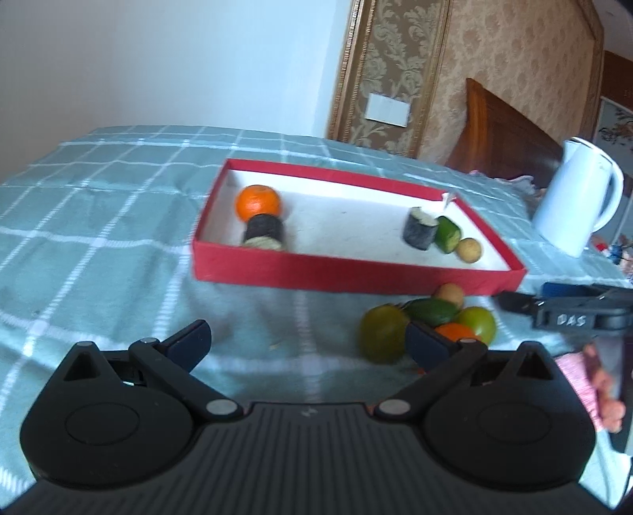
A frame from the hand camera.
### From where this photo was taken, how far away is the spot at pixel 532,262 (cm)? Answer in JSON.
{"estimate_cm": 34.8}

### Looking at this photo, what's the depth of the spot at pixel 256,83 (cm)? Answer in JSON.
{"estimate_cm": 78.3}

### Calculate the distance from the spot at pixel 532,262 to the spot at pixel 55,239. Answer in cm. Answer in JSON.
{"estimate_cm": 59.2}

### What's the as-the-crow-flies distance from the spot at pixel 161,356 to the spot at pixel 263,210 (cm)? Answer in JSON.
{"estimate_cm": 18.8}

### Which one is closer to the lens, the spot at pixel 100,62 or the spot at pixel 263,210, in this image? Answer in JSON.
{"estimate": "spot at pixel 263,210"}

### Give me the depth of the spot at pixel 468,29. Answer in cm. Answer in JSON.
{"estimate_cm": 83.8}

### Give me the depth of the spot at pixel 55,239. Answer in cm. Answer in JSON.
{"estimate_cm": 19.9}

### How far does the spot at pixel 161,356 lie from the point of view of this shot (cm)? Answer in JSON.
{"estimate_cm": 8.1}

